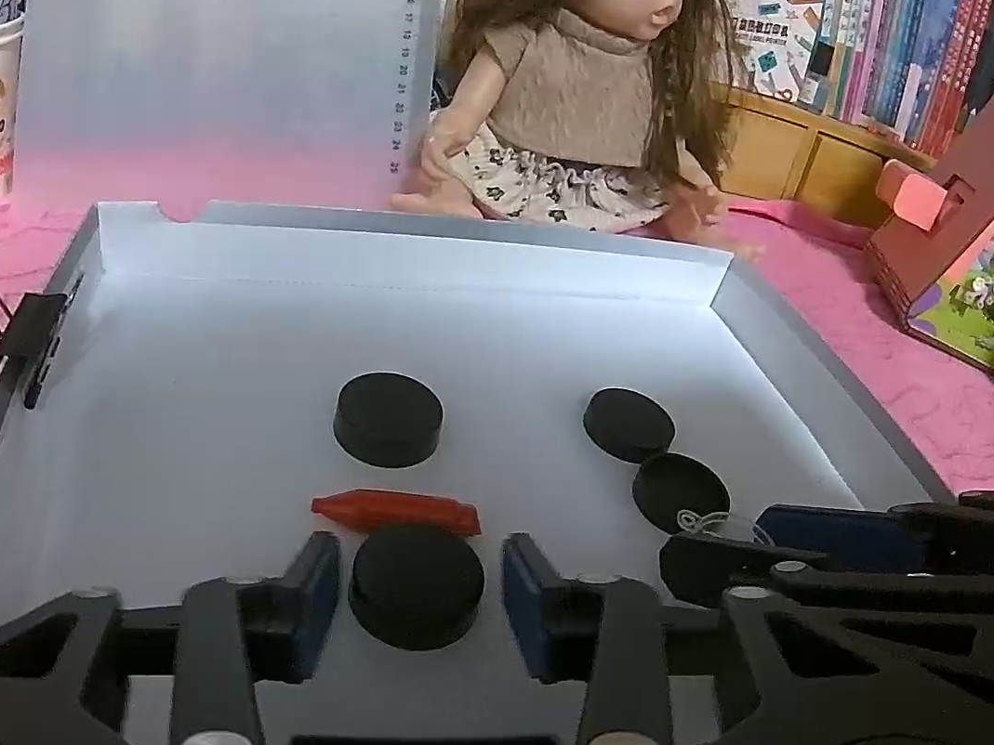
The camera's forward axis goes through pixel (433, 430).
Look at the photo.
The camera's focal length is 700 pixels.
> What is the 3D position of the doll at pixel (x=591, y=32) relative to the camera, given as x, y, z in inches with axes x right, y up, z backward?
(3.5, 7.4, -13.1)
